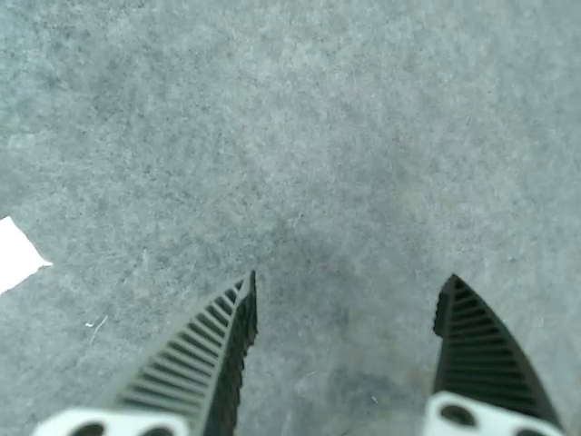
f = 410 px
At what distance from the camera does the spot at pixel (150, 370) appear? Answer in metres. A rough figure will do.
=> Looks like 0.09 m.
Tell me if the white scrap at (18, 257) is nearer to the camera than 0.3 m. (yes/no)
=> yes
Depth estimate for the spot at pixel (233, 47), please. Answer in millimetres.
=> 171 mm or so.
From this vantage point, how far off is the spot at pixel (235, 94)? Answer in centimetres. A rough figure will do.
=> Roughly 17 cm from the viewpoint.
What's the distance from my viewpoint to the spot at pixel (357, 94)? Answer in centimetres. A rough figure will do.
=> Somewhere near 19 cm.
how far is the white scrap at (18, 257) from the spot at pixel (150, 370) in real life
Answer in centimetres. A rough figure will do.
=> roughly 10 cm
